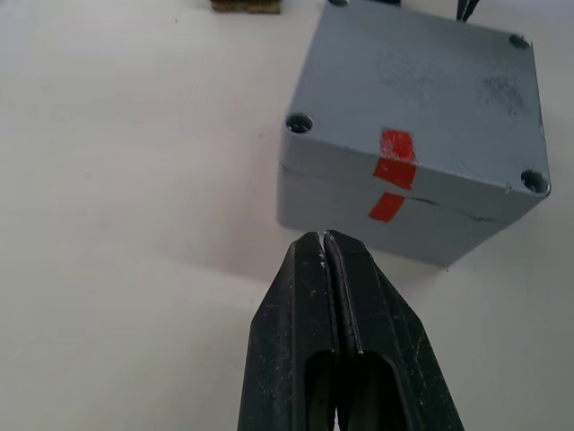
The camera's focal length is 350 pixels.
Q: Is point (343,239) nearer the camera than point (316,33), or is it the reverse?
A: Point (343,239)
Q: I want to know how far the lid located at (422,89) is from the camera.
A: Approximately 11 centimeters
Q: Identify whichever of point (369,35) and point (278,306) lies farther from the camera.
A: Point (369,35)
